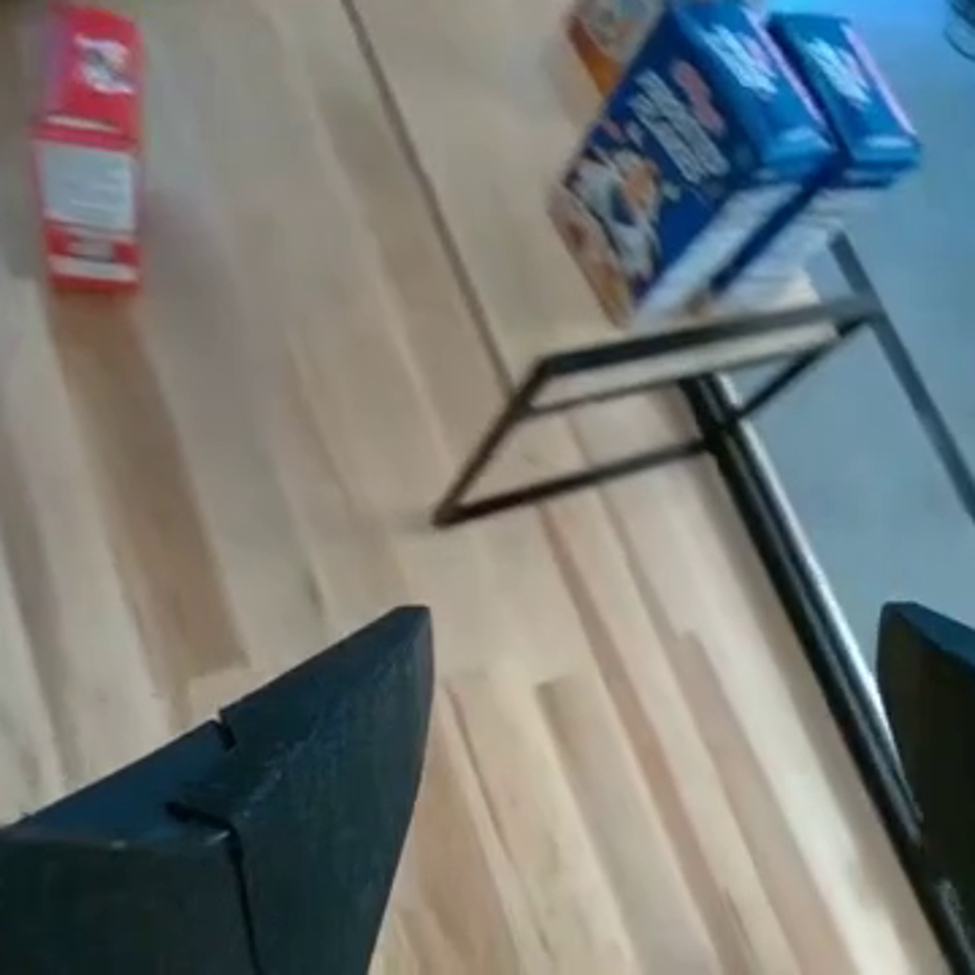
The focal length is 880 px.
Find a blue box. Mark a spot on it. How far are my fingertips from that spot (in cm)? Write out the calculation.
Where the fingertips would meet: at (669, 637), depth ≈ 10.9 cm
Blue box: at (708, 144), depth ≈ 33.3 cm
Forward = object depth − fingertip depth = 33.3 − 10.9 = 22.4 cm
Right of the fingertips ≈ 3.6 cm
Down from the fingertips ≈ -14.8 cm
Total distance = √(forward² + right² + down²) = √(22.4² + 3.6² + (-14.8)²) = 27.1 cm
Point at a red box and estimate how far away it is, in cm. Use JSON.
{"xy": [88, 125], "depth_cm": 37.0}
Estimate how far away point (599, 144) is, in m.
0.377
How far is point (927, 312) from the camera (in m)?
2.192
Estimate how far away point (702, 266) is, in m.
0.386
